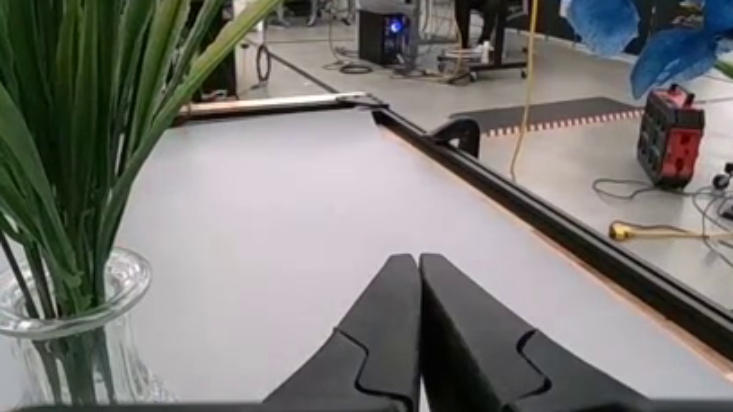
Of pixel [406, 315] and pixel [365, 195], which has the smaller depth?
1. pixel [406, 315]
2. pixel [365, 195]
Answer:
1
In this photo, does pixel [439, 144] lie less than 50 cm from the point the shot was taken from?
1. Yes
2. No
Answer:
2
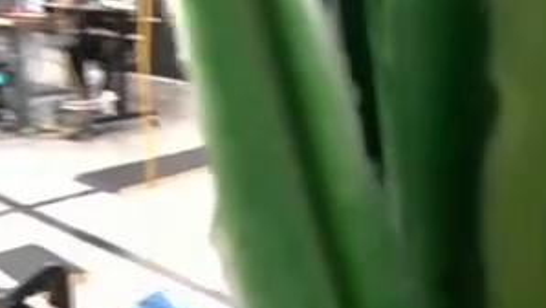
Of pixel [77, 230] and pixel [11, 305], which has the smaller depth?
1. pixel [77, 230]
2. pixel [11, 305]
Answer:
2
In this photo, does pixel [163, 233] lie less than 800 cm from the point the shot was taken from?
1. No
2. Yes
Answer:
2
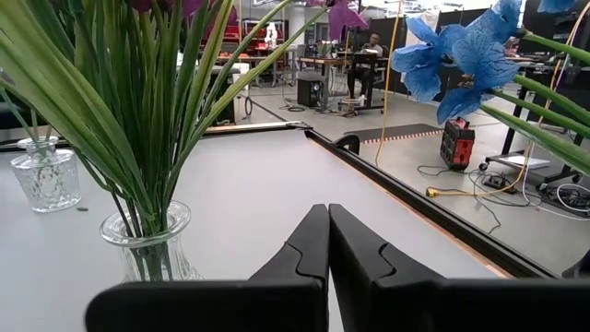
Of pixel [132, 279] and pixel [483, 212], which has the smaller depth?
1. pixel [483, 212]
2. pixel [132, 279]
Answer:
2
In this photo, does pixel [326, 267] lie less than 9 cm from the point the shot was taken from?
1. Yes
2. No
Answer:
1
